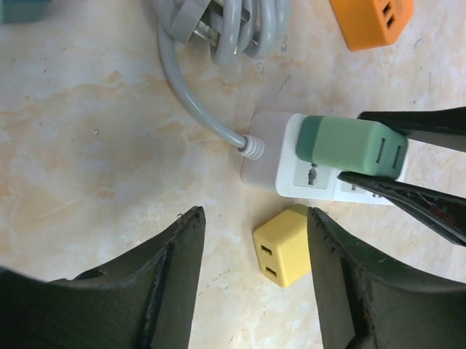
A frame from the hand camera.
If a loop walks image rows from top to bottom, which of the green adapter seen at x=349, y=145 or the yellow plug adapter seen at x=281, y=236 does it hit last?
The yellow plug adapter.
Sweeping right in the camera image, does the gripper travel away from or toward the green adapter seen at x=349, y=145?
Toward.
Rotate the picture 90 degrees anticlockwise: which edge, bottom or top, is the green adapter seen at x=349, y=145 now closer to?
Top.
